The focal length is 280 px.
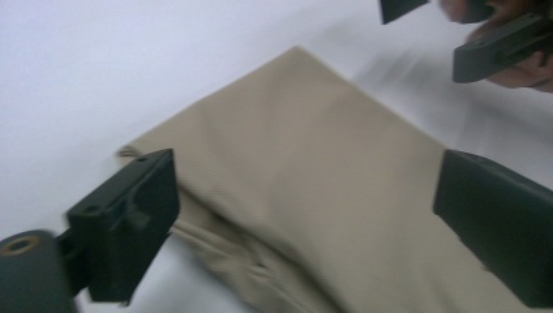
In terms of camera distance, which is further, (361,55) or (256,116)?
(361,55)

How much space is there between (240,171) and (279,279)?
0.06 metres

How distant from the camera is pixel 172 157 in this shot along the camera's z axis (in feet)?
0.30

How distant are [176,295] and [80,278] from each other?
0.224 ft

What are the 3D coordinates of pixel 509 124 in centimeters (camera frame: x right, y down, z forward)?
(22.0, -3.0, 26.5)

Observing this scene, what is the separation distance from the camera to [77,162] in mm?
143

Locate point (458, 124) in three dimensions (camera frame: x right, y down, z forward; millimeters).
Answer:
(158, -28, 245)

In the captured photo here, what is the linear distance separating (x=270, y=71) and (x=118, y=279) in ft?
0.61

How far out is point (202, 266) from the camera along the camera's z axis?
0.420ft

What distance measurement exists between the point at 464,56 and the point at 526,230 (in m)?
0.14

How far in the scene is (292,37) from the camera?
25.9cm

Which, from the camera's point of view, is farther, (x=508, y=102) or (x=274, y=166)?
(x=508, y=102)

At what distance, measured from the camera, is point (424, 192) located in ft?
0.61

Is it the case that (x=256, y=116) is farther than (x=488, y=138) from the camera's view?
No

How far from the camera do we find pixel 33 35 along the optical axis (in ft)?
0.61

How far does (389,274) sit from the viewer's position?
0.15 m

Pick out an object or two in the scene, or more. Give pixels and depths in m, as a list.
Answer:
- trousers (313, 162): 0.178 m

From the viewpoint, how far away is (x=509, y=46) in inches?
6.29
